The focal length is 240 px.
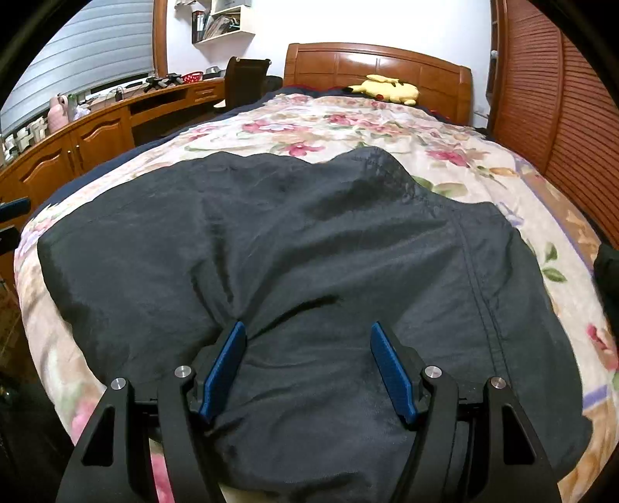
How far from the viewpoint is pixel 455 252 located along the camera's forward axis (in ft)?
0.554

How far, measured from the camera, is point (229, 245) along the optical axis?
169 mm

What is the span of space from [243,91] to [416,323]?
1521 mm

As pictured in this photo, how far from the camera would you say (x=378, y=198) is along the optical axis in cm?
21.0

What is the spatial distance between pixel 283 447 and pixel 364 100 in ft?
5.132

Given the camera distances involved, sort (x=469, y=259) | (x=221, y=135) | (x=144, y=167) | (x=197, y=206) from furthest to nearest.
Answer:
(x=221, y=135)
(x=144, y=167)
(x=197, y=206)
(x=469, y=259)

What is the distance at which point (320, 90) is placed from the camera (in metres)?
1.418

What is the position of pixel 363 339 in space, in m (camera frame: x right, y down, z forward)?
(0.031, 0.041, 0.124)

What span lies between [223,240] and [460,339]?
0.174 m

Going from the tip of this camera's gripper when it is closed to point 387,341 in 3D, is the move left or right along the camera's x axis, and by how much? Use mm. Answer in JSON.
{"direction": "right", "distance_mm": 32}

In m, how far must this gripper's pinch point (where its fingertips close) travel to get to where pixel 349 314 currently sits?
0.025

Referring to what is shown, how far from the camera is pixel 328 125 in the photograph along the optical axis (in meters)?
0.688

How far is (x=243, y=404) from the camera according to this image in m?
0.091

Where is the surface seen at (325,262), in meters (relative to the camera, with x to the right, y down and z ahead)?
(0.012, -0.001, 0.159)

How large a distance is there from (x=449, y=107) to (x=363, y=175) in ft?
5.496

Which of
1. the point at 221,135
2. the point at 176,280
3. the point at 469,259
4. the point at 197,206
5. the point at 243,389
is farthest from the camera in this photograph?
the point at 221,135

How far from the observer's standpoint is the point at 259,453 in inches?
2.88

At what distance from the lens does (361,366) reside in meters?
0.110

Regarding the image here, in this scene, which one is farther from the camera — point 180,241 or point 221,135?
point 221,135

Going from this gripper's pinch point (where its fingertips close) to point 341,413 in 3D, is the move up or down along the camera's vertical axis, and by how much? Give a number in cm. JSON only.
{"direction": "down", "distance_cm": 2.9}

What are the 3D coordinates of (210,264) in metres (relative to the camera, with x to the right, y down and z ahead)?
(-0.064, 0.001, 0.152)

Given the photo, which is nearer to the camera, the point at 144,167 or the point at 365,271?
the point at 365,271

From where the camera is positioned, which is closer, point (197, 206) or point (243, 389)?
point (243, 389)

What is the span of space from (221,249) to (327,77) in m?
1.798

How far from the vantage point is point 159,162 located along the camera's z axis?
0.461 metres

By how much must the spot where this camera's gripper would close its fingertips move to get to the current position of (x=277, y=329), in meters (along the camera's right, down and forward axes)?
(-0.017, -0.001, -0.003)

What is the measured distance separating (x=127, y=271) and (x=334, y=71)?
185.1cm
